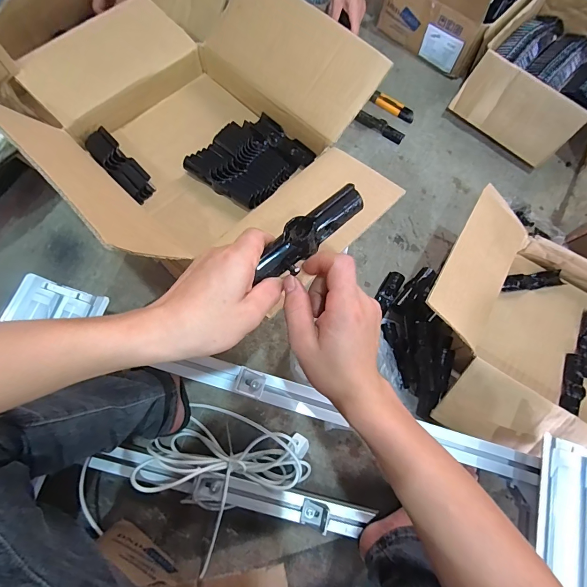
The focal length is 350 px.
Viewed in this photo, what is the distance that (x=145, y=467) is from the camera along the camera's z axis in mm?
574

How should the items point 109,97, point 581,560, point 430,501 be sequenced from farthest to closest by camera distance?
point 109,97 > point 581,560 > point 430,501

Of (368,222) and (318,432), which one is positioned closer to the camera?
(368,222)

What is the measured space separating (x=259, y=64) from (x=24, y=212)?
1.948 ft

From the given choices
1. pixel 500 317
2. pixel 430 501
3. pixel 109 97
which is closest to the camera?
pixel 430 501

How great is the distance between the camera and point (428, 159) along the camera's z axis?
0.870 metres

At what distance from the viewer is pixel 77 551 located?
0.322 m

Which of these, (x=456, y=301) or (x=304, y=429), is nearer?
(x=456, y=301)

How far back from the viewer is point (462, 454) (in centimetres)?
56.6

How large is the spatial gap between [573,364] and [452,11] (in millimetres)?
835

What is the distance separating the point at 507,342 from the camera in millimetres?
664

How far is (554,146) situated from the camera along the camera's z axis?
816 mm

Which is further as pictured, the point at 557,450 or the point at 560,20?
the point at 560,20

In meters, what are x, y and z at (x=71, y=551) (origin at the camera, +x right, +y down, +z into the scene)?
(-0.198, 0.230, 0.315)

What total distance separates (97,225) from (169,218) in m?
0.201

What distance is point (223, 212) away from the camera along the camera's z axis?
0.575m

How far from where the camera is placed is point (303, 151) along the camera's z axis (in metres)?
0.595

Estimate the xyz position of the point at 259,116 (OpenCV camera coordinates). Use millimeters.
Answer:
(-60, -309, 618)

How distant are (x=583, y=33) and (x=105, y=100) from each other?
117.9cm

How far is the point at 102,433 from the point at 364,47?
62.3 centimetres

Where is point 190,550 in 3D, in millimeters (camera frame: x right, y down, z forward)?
(-175, 435, 598)

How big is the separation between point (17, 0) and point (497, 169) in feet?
3.370

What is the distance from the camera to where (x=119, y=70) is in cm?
59.2
